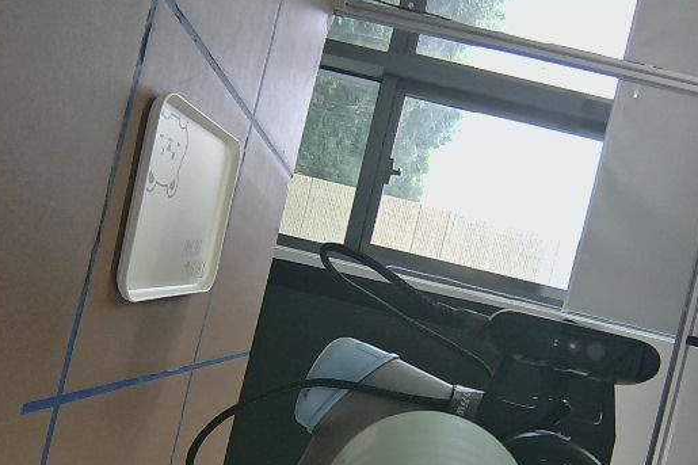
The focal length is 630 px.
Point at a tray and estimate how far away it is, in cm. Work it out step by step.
Pixel: (190, 156)
Edge pixels: (162, 297), (199, 111)
Size in pixels = sqrt((199 - 162)^2 + (297 - 111)^2) = 190 px
Real size ≈ 22.2 cm
Distance = focal length * real size / size in pixels = 630 * 22.2 / 190 = 73.6 cm
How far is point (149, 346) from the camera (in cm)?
77.3
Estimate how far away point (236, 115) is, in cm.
89.9
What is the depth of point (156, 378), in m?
0.824
